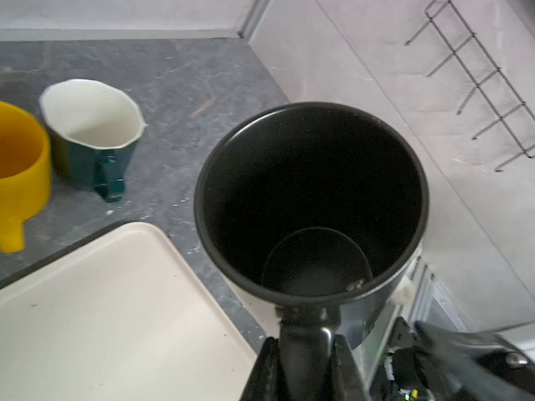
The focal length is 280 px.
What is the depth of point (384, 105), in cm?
65.7
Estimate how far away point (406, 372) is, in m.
0.484
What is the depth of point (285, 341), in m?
0.078
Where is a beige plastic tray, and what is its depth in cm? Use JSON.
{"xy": [99, 360], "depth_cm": 28.7}
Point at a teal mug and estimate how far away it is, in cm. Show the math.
Location: (94, 120)
Edges: (69, 182), (101, 82)
Span in pixels = sqrt((101 - 69)^2 + (182 - 82)^2) = 105 px
Physical span: about 11.3 cm
Distance = focal length * physical span / span in pixels = 280 * 11.3 / 105 = 30.1 cm
